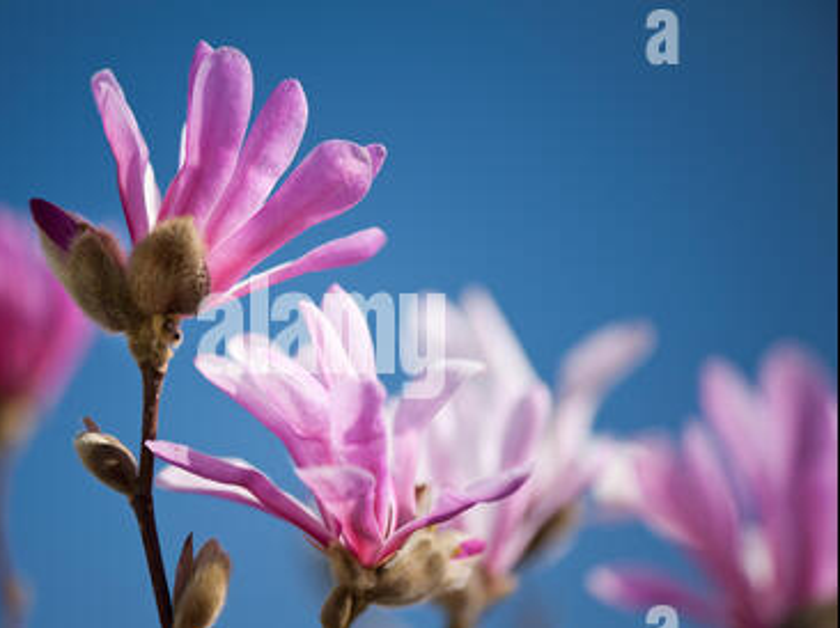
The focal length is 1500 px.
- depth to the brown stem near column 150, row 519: 0.304 m
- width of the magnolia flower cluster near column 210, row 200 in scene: 0.071 m
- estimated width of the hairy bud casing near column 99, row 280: 0.012 m
